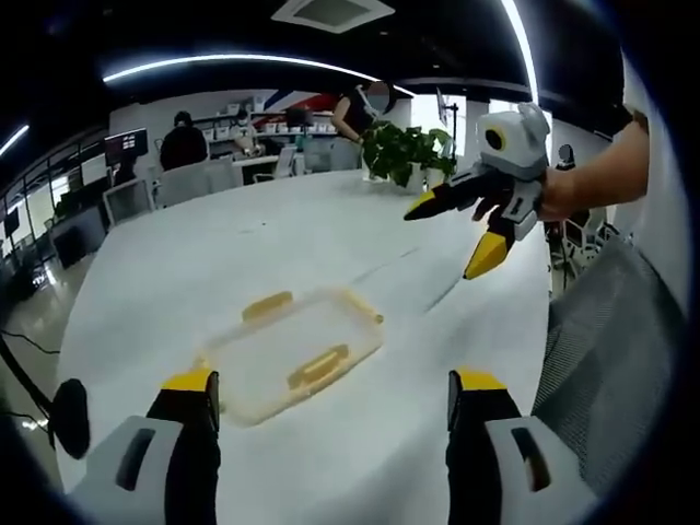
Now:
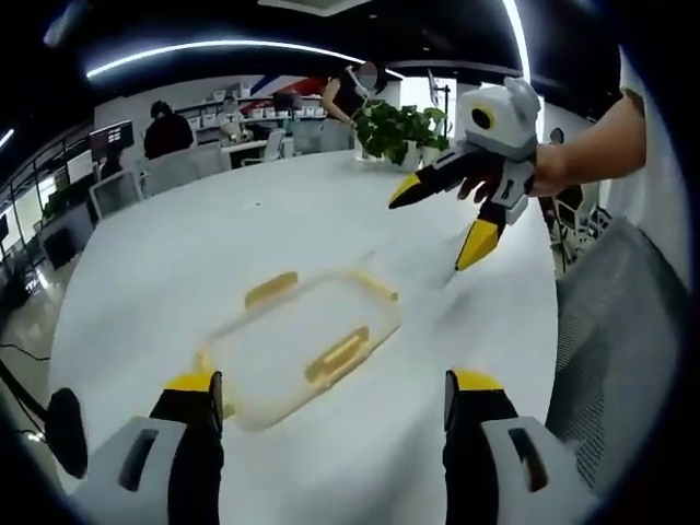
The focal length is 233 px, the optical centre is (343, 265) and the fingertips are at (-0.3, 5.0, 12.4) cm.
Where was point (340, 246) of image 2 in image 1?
[337, 268]
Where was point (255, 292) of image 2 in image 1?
[252, 308]
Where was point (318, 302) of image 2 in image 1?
[309, 320]
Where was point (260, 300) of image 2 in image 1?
[256, 316]
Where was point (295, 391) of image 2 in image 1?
[280, 396]
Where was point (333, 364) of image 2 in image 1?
[313, 375]
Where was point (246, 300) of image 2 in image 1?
[244, 314]
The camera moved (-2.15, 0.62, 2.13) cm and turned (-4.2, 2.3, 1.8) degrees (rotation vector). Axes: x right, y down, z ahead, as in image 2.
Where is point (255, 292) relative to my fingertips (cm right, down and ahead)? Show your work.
Same point in image 1: (252, 308)
Lens distortion: too large to triangulate
Depth ≈ 20.1 cm
Right of the camera ≈ -8.1 cm
Down from the camera ≈ 2.5 cm
From the fingertips = (right, down, depth) − fingertips = (-8.1, 2.5, 20.1) − (-0.3, 5.0, 12.4) = (-7.8, -2.5, 7.7) cm
Would the fingertips close on that exact spot? no
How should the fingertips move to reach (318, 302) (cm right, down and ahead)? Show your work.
Same point in image 1: (309, 320)
Lens distortion: small
Without the rotation = (309, 320) rotated by (4.2, -2.3, -1.8) degrees = (301, 304)
Parallax in x = 301 − 318 = -17 px
Pixels from centre = 301 − 343 = -42 px
Depth = (focal length × move right − pixels from centre × move ahead) ÷ parallax = (233 × (-2.15) − (-42) × 2.13) ÷ (-17) = (-500.95 − (-89.46)) ÷ (-17) = -411.49 ÷ (-17) = 24.2 cm
Right of the camera = (x − centre x) × depth ÷ focal length = (318 − 343) × 24.2 ÷ 233 = -2.6 cm
Down from the camera = (y − centre y) × depth ÷ focal length = (302 − 265) × 24.2 ÷ 233 = 3.8 cm
From the fingertips = (right, down, depth) − fingertips = (-2.6, 3.8, 24.2) − (-0.3, 5.0, 12.4) = (-2.3, -1.2, 11.8) cm
Would the fingertips close on that exact spot? no
